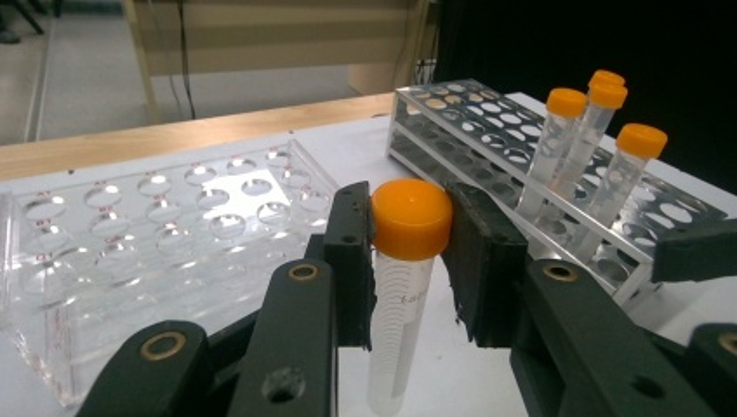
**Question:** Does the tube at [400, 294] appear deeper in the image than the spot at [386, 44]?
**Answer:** no

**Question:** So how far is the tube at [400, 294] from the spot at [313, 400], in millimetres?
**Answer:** 59

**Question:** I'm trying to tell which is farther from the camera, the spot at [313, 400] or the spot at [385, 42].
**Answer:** spot at [385, 42]

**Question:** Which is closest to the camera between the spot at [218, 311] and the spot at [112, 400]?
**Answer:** spot at [112, 400]

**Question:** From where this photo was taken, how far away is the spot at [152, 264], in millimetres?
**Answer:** 163

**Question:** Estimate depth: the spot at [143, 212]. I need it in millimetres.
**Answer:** 186

